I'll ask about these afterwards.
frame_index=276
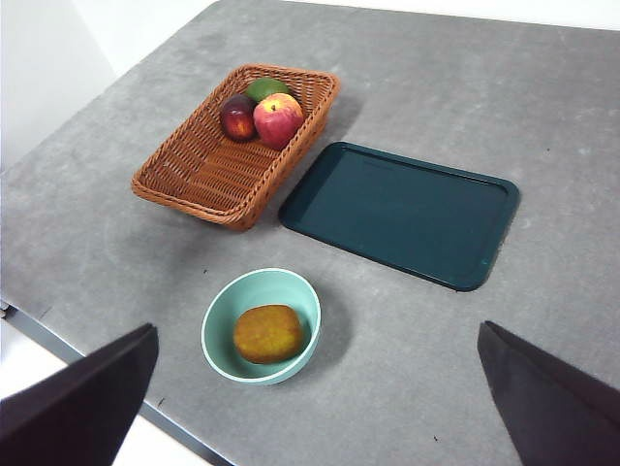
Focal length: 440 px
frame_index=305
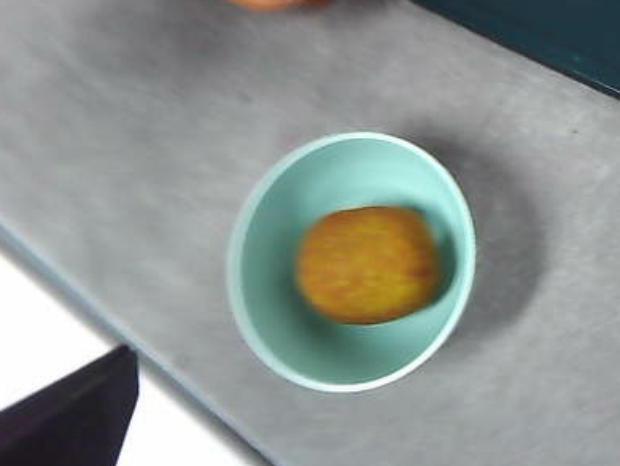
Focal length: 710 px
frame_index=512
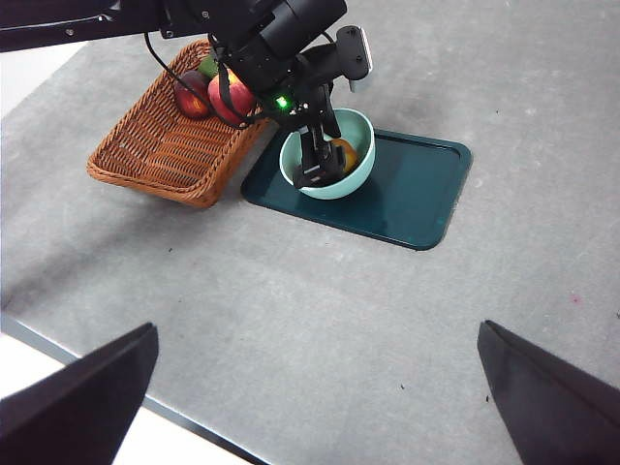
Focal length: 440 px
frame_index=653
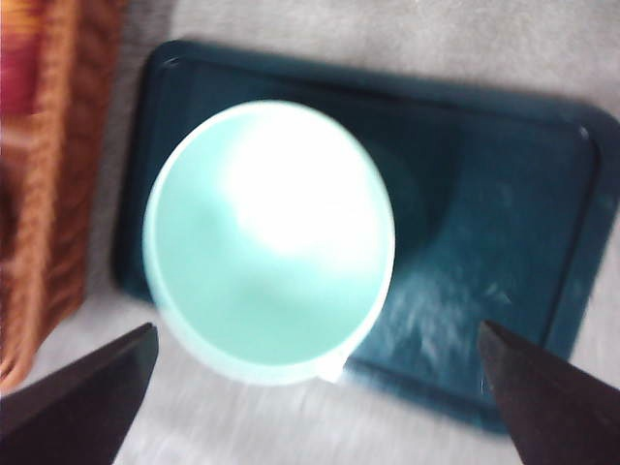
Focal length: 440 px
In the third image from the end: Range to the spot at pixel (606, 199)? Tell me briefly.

Maybe 337 millimetres.

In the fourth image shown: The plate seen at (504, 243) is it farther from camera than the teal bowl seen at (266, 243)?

no

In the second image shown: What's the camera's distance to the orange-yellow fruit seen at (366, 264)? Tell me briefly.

About 338 millimetres.

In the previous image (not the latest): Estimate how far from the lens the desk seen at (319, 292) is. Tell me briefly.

Roughly 476 millimetres.

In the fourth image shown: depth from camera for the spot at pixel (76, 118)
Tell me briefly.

Looks like 246 millimetres.

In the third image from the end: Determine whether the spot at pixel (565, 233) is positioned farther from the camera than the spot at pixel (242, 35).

no

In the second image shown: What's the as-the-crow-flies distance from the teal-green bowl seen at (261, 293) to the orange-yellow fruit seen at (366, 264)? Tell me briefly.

It comes to 52 millimetres.

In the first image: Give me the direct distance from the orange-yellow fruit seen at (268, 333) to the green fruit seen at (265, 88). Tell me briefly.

That's roughly 381 millimetres.

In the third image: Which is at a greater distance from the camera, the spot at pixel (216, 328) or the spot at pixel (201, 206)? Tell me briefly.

The spot at pixel (201, 206), by depth.

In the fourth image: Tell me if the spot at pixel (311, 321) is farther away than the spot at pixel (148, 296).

no

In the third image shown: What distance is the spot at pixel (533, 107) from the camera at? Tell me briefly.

I'd say 573 millimetres.

